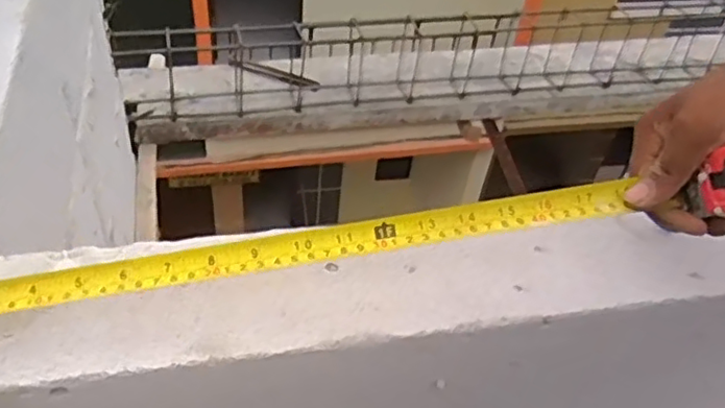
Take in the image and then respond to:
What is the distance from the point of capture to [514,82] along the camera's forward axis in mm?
1784

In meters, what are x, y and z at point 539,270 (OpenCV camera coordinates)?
(0.119, 0.045, 0.446)

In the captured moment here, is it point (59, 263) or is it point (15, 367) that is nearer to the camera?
point (15, 367)

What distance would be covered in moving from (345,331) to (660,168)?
0.21 meters

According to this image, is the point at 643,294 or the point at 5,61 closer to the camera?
the point at 643,294

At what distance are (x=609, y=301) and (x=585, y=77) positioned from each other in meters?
1.51

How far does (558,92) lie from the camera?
1800mm

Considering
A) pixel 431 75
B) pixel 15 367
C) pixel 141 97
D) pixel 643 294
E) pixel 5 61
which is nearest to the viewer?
pixel 15 367

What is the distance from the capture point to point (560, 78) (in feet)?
5.93

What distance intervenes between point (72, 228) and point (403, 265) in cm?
45.4

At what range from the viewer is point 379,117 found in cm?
170.4

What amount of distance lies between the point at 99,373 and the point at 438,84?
147.2 cm

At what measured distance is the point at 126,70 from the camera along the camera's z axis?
1.71m

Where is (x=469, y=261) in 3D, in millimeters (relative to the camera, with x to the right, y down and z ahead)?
(72, 38, 444)

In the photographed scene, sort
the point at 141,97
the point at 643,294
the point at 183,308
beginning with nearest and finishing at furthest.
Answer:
the point at 183,308, the point at 643,294, the point at 141,97

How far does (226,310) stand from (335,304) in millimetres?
67

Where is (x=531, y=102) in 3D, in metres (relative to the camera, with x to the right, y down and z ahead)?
(0.459, -0.276, 1.799)

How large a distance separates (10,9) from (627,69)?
1.68 metres

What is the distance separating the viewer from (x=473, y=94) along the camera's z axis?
1.71 m

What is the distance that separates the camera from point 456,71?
5.893ft

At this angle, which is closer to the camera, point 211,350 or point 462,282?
point 211,350

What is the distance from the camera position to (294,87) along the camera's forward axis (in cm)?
168.7

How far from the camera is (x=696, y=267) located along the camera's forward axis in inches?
18.09
